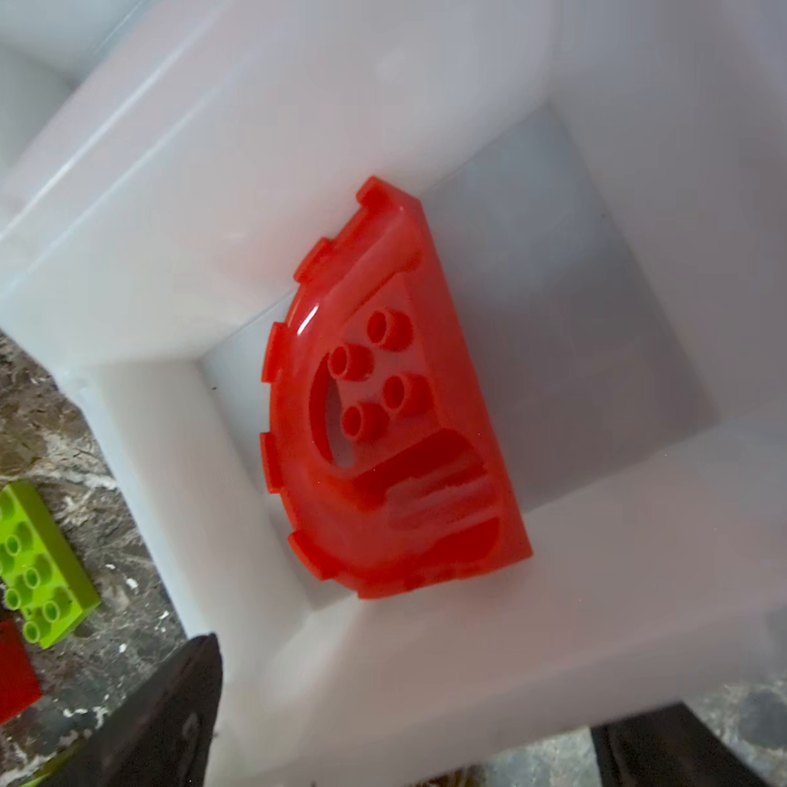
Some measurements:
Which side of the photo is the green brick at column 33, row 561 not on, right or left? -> Right.
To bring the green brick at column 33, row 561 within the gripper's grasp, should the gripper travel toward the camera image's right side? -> No.
